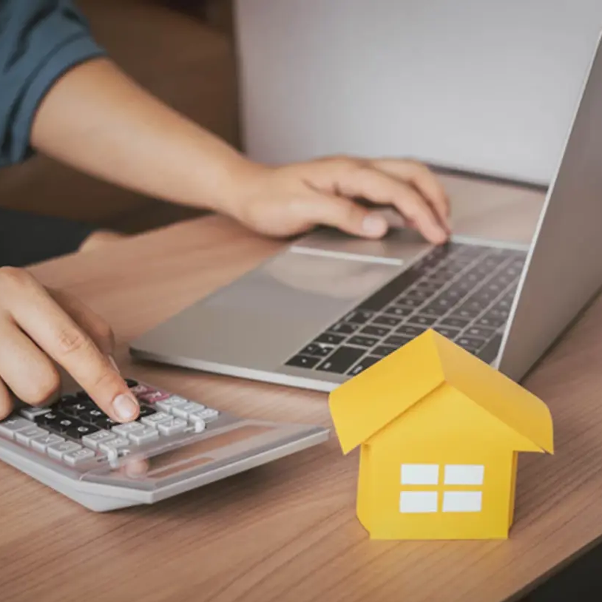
Estimate the yellow paper house seen at (x=438, y=441)'s real width, not how big it looks in the image.
0.084m
What distance separates the laptop keyboard seen at (x=422, y=306) from the yellow paper house seen at (x=438, y=441)?
0.249m
Do you think the yellow paper house seen at (x=438, y=441) or the laptop keyboard seen at (x=422, y=306) is closer to the camera?
The yellow paper house
How far back from the lens is the calculator seen at (x=135, y=447)?
0.752m
